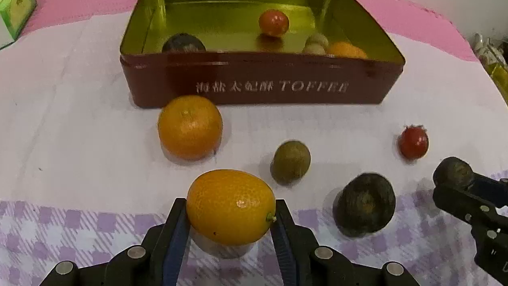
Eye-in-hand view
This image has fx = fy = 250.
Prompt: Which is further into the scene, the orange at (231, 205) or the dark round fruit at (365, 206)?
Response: the dark round fruit

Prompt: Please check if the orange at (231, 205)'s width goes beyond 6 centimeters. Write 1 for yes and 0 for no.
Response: 0

